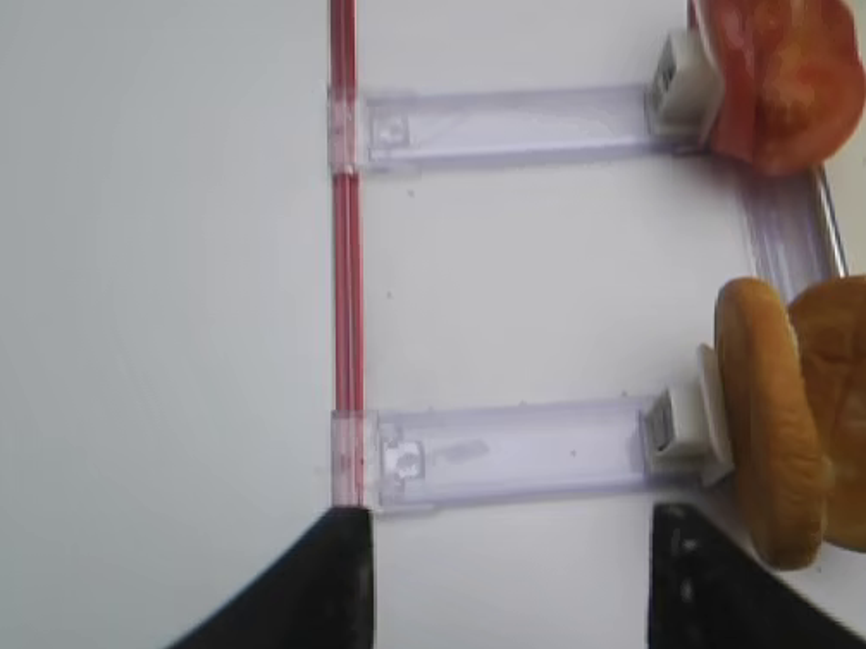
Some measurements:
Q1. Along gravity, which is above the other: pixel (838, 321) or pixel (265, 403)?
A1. pixel (838, 321)

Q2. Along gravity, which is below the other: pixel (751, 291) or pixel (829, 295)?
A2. pixel (829, 295)

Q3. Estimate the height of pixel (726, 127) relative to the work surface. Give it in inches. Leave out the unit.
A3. 1.3

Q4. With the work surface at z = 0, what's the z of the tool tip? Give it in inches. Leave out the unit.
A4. 7.1

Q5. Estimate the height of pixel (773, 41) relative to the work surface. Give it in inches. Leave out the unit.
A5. 1.6

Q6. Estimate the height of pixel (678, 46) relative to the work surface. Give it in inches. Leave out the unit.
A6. 1.7

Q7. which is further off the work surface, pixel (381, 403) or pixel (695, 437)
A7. pixel (695, 437)

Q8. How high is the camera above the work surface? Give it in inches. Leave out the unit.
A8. 11.9

